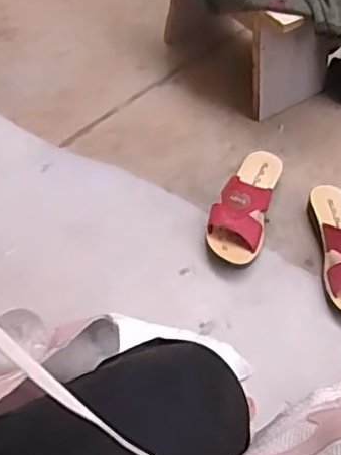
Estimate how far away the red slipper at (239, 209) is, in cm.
98.9
